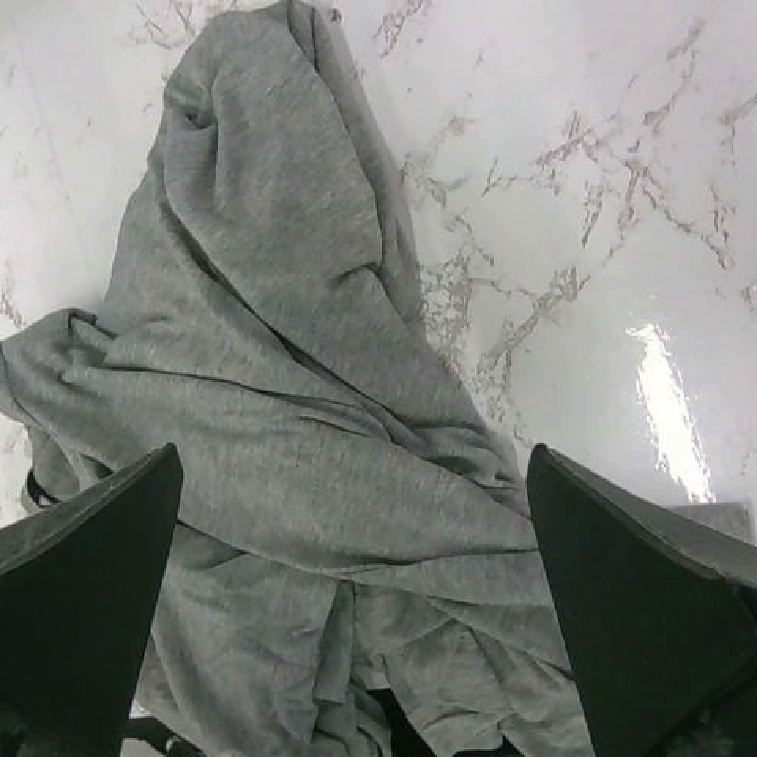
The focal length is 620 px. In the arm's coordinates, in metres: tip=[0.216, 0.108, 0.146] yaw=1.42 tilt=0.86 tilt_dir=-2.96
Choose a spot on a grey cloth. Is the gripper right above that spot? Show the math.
Grey cloth: pixel (354, 555)
Spot straight below the gripper: (460, 407)
Error right in the picture ≈ -0.040 m
Error up in the picture ≈ -0.062 m
Picture right, in the arm's axes = (cos(yaw), sin(yaw)) = (cos(1.42), sin(1.42)) = (0.150, 0.989)
Picture up, in the arm's axes = (-sin(yaw), cos(yaw)) = (-0.989, 0.150)
Move = error right * picture right + error up * picture up = -0.040 * (0.150, 0.989) + (-0.062) * (-0.989, 0.150) = (0.055, -0.049) m
Target = tip + move = (0.216, 0.108) + (0.055, -0.049) = (0.271, 0.059) m
Length of the move = sqrt(0.055^2 + (-0.049)^2) = 0.074 m
Lined up (within 0.02 m)? 0.074 >= 0.02, so no
